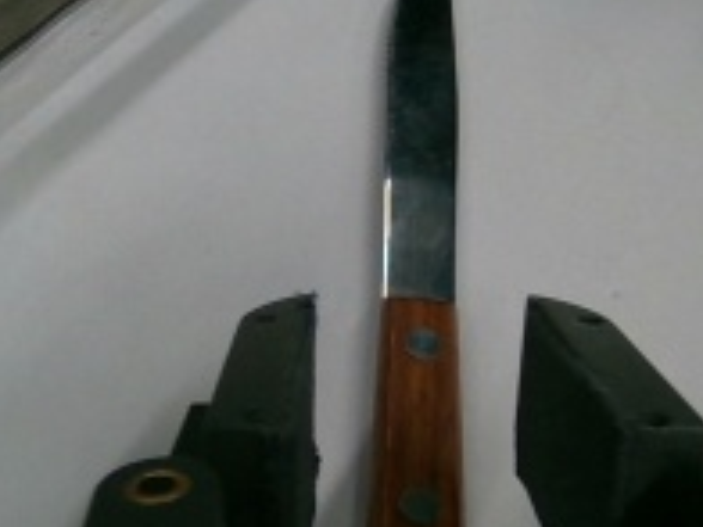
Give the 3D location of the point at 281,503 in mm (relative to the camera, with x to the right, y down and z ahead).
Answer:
(-7, 23, 73)

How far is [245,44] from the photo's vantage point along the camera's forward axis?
0.592 feet

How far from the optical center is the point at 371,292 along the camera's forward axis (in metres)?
0.145

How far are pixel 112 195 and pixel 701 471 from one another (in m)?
0.119

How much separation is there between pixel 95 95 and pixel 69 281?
47mm

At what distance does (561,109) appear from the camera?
6.95 inches

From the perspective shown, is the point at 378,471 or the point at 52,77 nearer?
the point at 378,471

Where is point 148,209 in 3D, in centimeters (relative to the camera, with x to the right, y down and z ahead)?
(-3.9, -1.0, 15.2)

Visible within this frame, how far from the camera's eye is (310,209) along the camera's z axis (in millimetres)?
155

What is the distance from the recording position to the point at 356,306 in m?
0.143

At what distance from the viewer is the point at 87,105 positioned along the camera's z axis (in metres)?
0.166

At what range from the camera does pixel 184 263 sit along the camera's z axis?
14.5 cm

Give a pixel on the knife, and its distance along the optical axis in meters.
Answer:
(417, 421), 0.121 meters

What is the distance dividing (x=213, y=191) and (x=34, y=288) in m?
0.039

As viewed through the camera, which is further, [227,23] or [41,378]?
[227,23]

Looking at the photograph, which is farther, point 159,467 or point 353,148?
point 353,148

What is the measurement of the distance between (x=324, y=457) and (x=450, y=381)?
0.94 inches

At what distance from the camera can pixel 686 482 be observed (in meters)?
0.070
